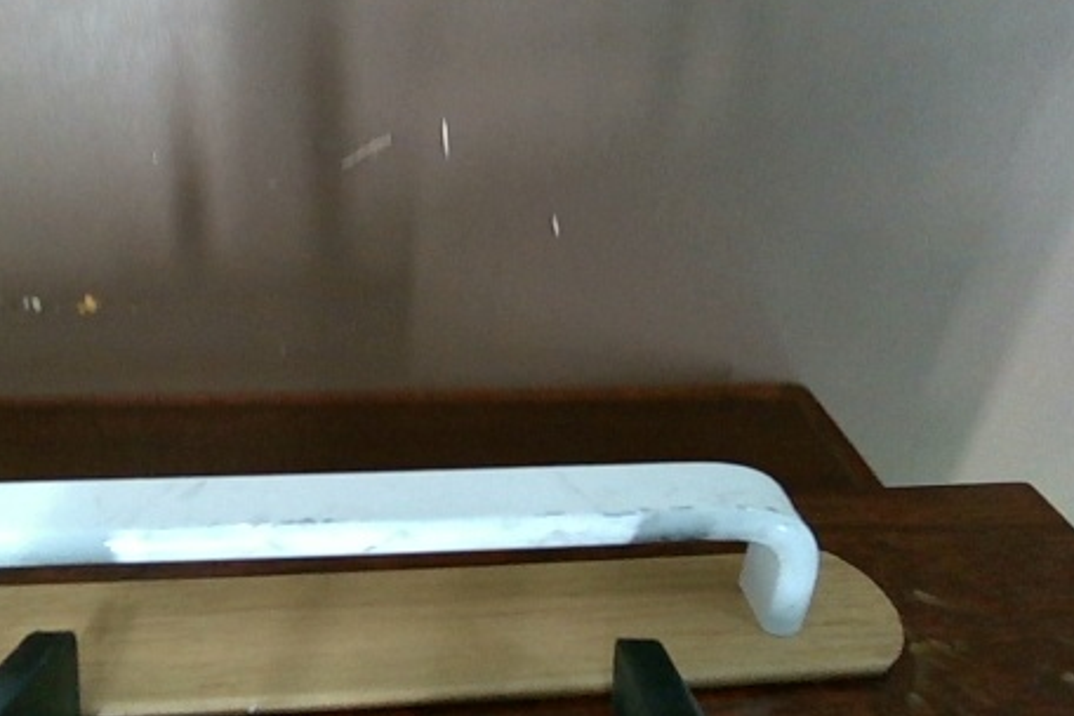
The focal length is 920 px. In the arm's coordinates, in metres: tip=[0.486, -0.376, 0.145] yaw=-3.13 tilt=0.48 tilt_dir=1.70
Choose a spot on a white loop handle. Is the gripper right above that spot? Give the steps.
White loop handle: pixel (326, 519)
Spot straight below the gripper: (345, 661)
Error right in the image ≈ -0.001 m
Error up in the image ≈ 0.035 m
Image right, in the arm's axes = (cos(yaw), sin(yaw)) = (cos(-3.13), sin(-3.13)) = (-1.000, -0.012)
Image up, in the arm's axes = (-sin(yaw), cos(yaw)) = (0.012, -1.000)
Move = error right × image right + error up × image up = -0.001 × (-1.000, -0.012) + 0.035 × (0.012, -1.000) = (0.001, -0.035) m
New position = tip + move = (0.486, -0.376) + (0.001, -0.035) = (0.487, -0.411) m
Length of the move = √(0.001² + (-0.035)²) = 0.035 m
Lined up (within 0.02 m)? 0.035 ≥ 0.02, so no
